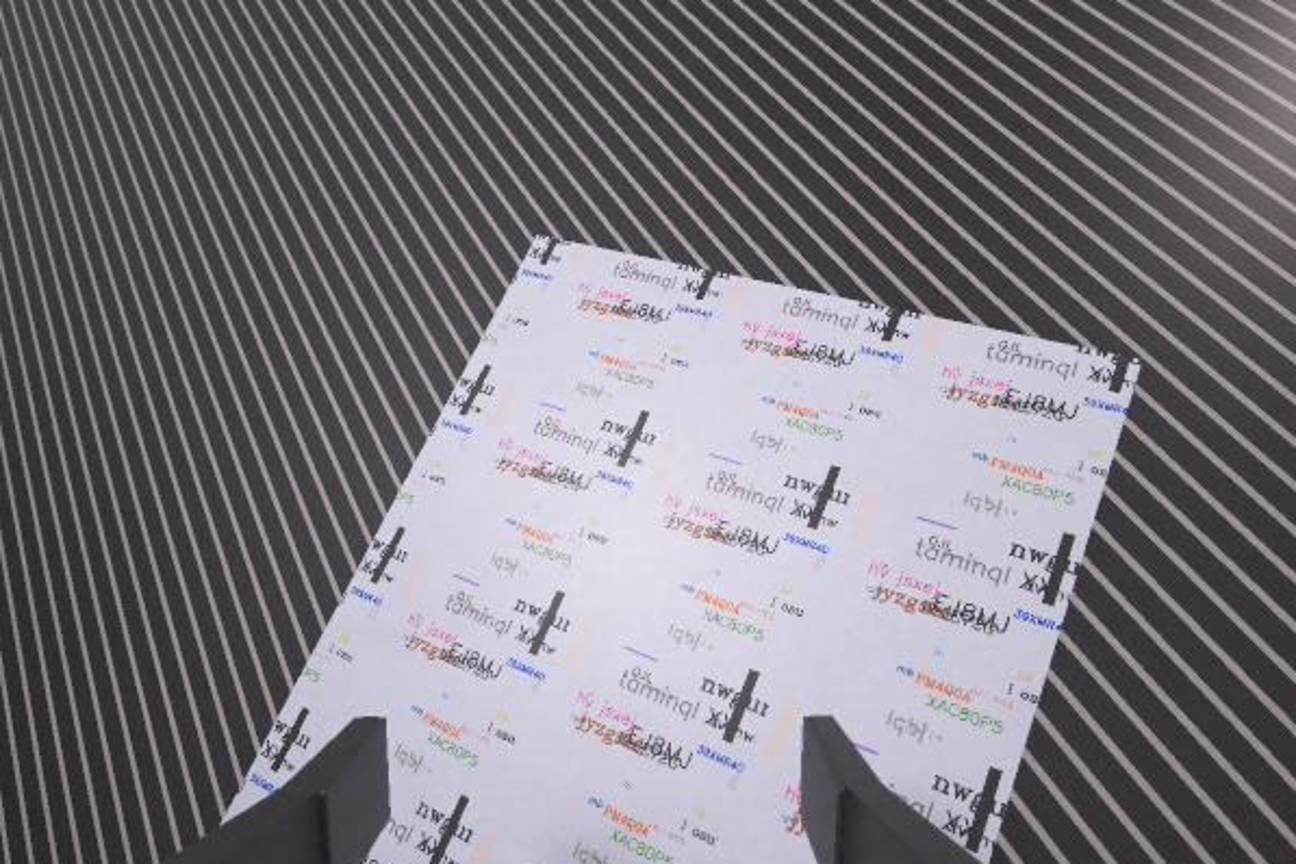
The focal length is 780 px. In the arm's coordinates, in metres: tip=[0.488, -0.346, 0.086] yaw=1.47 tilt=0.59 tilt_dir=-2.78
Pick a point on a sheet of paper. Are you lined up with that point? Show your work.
Sheet of paper: pixel (676, 648)
Spot straight below the gripper: (664, 775)
Error right in the image ≈ 0.003 m
Error up in the image ≈ 0.036 m
Image right, in the arm's axes = (cos(yaw), sin(yaw)) = (cos(1.47), sin(1.47)) = (0.101, 0.995)
Image up, in the arm's axes = (-sin(yaw), cos(yaw)) = (-0.995, 0.101)
Move = error right × image right + error up × image up = 0.003 × (0.101, 0.995) + 0.036 × (-0.995, 0.101) = (-0.036, 0.007) m
Goal = tip + move = (0.488, -0.346) + (-0.036, 0.007) = (0.452, -0.339) m
Distance to move = √((-0.036)² + 0.007²) = 0.037 m
Lined up (within 0.02 m)? 0.037 ≥ 0.02, so no
